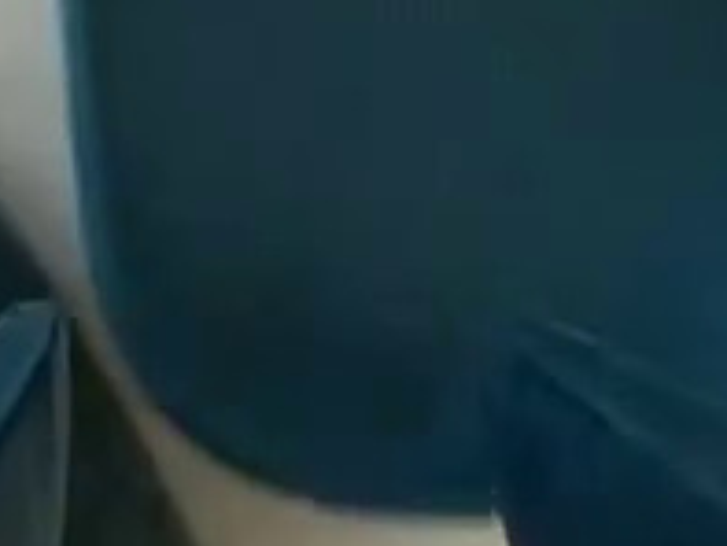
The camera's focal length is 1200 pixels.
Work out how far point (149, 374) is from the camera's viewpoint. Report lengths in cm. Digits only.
14.5

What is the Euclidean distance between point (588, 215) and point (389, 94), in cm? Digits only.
2.7

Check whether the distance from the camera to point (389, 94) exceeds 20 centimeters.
no

